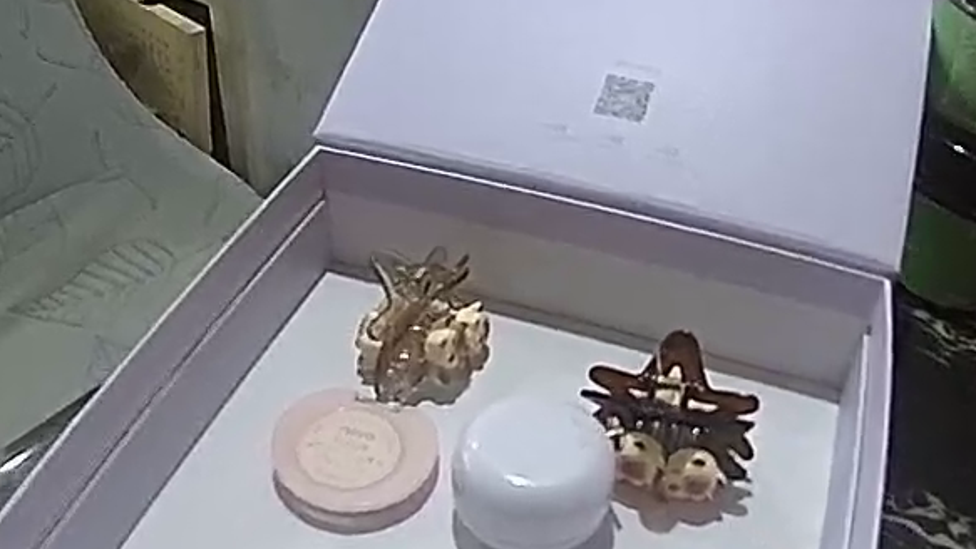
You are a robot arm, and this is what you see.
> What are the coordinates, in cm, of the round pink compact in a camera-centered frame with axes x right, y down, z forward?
(-2.9, 4.2, 33.4)
